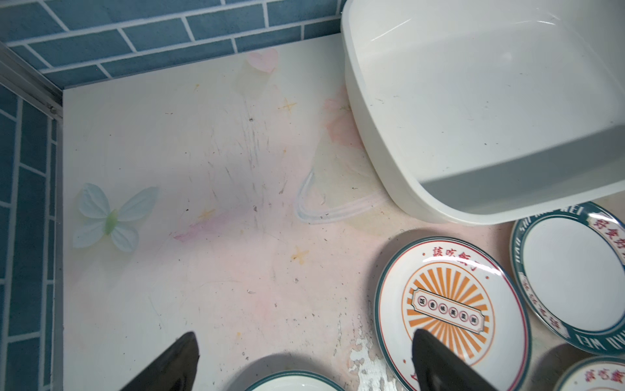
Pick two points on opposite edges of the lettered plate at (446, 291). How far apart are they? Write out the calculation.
Real span ≈ 18.0 cm
Opposite edges: (374, 312), (526, 314)
Span in the image = sqrt((526 - 374)^2 + (314 - 312)^2) = 152 px
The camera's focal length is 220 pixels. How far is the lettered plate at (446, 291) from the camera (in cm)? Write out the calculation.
Distance = focal length * real span / span in the image = 220 * 18.0 / 152 = 26.1 cm
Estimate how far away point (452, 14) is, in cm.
34.5
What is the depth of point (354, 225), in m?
0.295
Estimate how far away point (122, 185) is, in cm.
31.0
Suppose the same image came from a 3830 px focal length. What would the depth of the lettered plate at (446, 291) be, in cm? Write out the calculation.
Distance = focal length * real span / span in the image = 3830 * 18.0 / 152 = 453.6 cm
